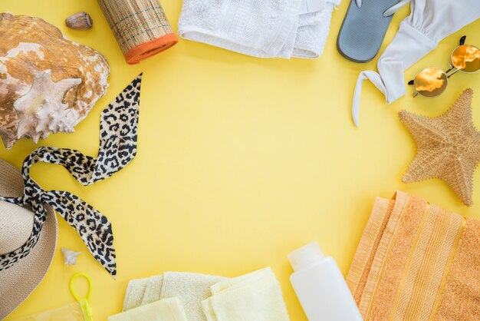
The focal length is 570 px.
how long the bottle cap at [305, 256] in real life About 1.9 inches.
Work out how far the orange end of bamboo mat at [150, 48] is from the bottle cap at [305, 256]. About 14.5 inches.
5 inches of clearance, enough for the gold mirrored lens at [430, 82]? Yes.
Next: overall length of the orange end of bamboo mat at [150, 48]. About 3.1 inches.
